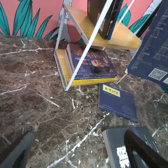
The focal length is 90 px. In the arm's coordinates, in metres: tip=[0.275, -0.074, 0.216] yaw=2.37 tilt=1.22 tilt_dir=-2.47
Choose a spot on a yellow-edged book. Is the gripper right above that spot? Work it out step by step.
Yellow-edged book: pixel (91, 80)
Where the gripper would land: (50, 157)
Gap right in the image ≈ 0.120 m
Gap up in the image ≈ 0.239 m
Image right, in the arm's axes = (cos(yaw), sin(yaw)) = (cos(2.37), sin(2.37)) = (-0.717, 0.697)
Image up, in the arm's axes = (-sin(yaw), cos(yaw)) = (-0.697, -0.717)
Move = gap right * image right + gap up * image up = 0.120 * (-0.717, 0.697) + 0.239 * (-0.697, -0.717) = (-0.253, -0.088) m
Target = tip + move = (0.275, -0.074) + (-0.253, -0.088) = (0.022, -0.162) m
Distance to move = sqrt((-0.253)^2 + (-0.088)^2) = 0.268 m
Lined up (within 0.02 m)? 0.268 >= 0.02, so no
